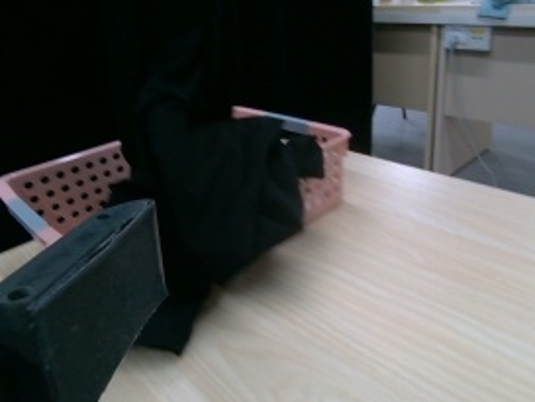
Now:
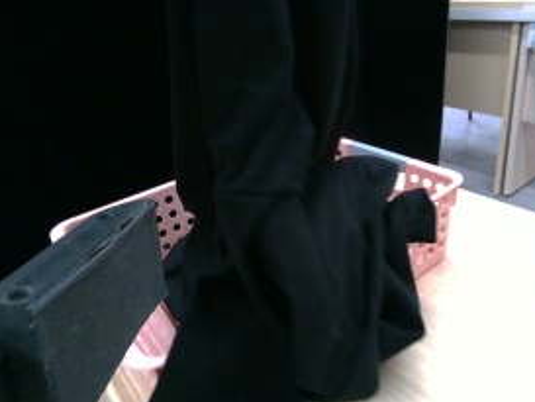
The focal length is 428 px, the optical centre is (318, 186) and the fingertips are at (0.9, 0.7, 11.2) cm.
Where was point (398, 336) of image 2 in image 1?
[275, 228]
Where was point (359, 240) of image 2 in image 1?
[239, 154]
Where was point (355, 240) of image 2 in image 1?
[234, 154]
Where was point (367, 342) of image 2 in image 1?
[243, 223]
